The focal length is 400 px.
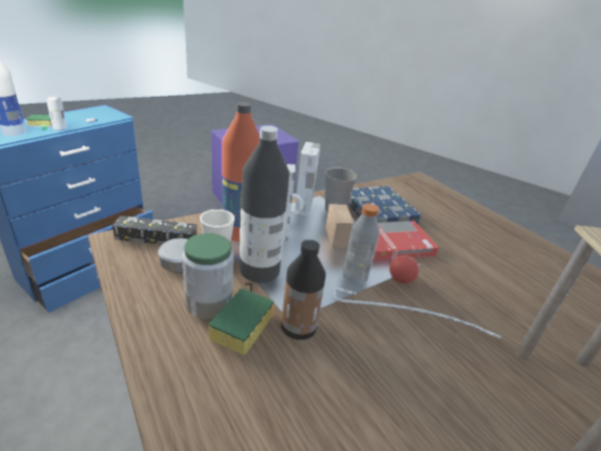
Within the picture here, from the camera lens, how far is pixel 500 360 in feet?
2.375

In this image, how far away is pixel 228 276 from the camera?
0.694 m

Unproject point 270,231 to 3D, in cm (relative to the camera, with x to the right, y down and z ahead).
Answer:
(-5.8, 1.1, 76.5)

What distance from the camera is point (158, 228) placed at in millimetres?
889

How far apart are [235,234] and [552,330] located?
0.673 metres

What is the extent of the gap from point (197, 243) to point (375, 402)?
38.4 centimetres

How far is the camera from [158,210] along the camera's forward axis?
103.58 inches

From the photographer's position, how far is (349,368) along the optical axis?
2.190ft

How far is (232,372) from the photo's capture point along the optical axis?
631 mm

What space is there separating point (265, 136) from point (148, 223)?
386mm

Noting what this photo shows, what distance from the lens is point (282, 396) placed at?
23.91 inches

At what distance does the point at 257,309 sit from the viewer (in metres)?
0.706

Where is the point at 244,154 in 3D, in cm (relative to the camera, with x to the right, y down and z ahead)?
(-11.8, -14.7, 83.3)

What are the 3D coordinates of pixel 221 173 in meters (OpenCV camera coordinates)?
(-0.537, -0.353, 2.680)

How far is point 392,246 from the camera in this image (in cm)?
95.3
